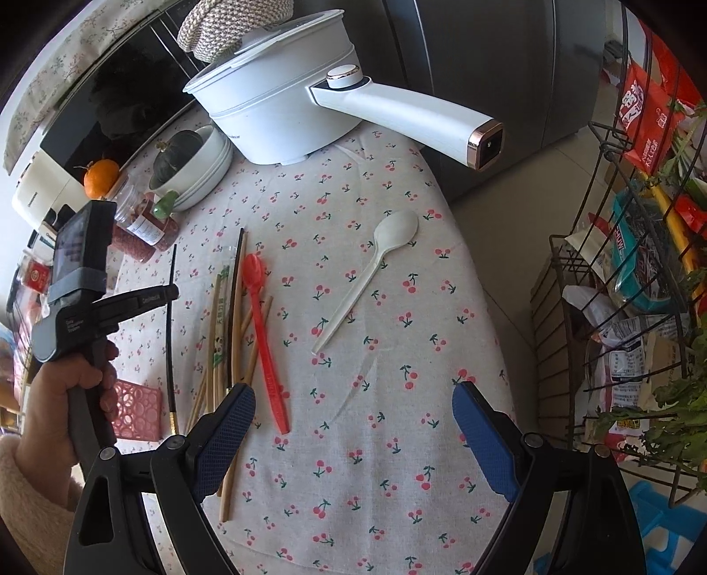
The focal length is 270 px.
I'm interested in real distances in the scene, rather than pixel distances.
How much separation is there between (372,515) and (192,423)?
20.1 cm

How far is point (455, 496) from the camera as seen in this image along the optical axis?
0.491 feet

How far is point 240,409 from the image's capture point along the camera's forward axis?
0.096 metres

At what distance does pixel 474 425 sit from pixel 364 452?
119mm

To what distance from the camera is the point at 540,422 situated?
34.0 cm

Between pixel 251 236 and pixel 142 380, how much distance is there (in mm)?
253

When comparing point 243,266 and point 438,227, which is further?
point 243,266

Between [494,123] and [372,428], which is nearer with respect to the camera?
[494,123]

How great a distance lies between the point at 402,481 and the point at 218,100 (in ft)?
1.374

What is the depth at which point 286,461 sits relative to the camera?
7.75 inches

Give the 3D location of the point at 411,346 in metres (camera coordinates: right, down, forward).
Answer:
(0.042, 0.027, 0.203)

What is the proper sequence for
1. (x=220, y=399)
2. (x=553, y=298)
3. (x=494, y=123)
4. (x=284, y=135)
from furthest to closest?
1. (x=553, y=298)
2. (x=284, y=135)
3. (x=220, y=399)
4. (x=494, y=123)

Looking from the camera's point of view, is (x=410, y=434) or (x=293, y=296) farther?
(x=293, y=296)

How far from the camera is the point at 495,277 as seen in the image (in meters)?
0.505

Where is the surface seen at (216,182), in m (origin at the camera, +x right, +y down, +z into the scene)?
(-0.222, -0.206, 0.359)

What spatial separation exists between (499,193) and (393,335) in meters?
0.570

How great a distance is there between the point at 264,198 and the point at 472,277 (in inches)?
10.61

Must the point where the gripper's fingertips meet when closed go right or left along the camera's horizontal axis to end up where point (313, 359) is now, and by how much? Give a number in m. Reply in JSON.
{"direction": "left", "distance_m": 0.037}

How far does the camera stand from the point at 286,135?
0.278 m

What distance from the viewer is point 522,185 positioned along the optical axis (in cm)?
55.2

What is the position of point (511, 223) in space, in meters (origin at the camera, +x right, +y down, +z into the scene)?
(0.359, -0.202, 0.531)

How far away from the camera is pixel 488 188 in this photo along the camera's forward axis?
0.574 metres

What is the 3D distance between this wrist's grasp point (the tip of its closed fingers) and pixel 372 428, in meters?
0.079

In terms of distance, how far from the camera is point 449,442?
167mm

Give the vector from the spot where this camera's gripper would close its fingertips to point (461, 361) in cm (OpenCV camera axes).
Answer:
(7.6, 0.0, 5.7)

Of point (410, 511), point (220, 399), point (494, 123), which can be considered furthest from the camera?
point (220, 399)

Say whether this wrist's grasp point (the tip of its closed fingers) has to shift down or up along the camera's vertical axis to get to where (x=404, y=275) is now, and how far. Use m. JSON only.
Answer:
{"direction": "up", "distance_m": 0.067}
